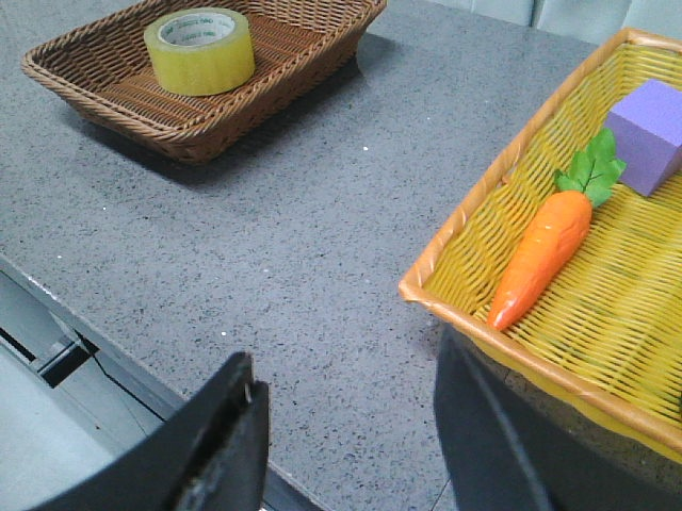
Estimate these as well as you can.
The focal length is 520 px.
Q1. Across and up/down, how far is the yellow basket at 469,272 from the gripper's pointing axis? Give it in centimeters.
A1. Aligning the claw with the yellow basket at 469,272 in the end effector's frame takes 8.5 cm to the right and 7.4 cm down.

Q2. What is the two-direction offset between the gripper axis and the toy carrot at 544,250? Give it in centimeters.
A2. To line the gripper up with the toy carrot at 544,250 in its own frame, it should move 14.0 cm to the right and 6.4 cm down.

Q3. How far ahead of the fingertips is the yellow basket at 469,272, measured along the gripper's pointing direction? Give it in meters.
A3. Still 0.232 m.

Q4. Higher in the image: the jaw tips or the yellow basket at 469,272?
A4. The yellow basket at 469,272 is higher in the image.

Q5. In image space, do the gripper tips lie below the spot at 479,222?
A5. Yes.

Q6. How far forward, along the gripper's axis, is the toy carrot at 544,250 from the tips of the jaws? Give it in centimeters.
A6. 24.9 cm ahead.

